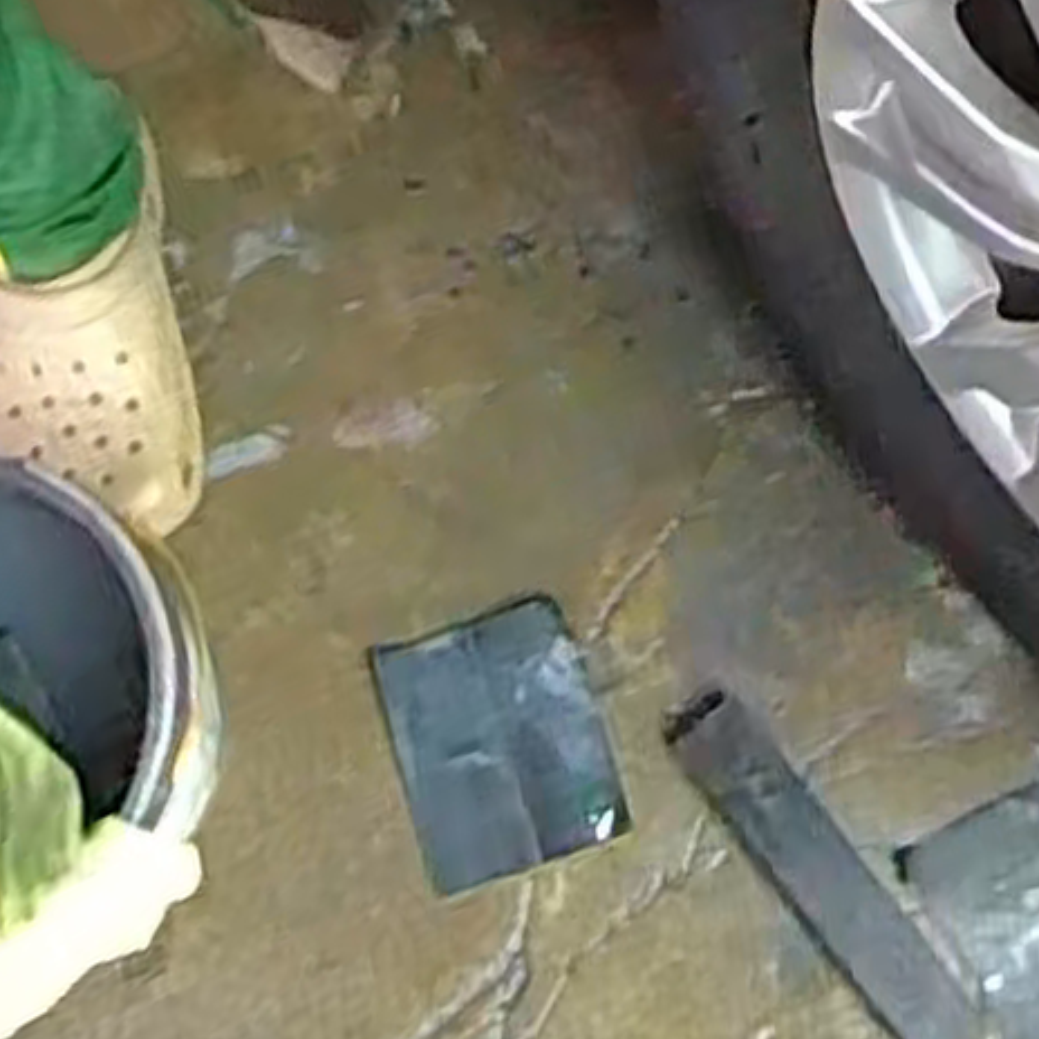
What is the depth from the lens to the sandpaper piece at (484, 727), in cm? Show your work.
Opposite edges: (456, 622), (538, 868)
Actual size across the line of sight ≈ 14.7 cm
Apparent size = √((538 - 456)² + (868 - 622)²) = 259 px
Focal length ≈ 1700 px
Depth = focal length · actual size / apparent size = 1700 · 14.7 / 259 = 96.5 cm
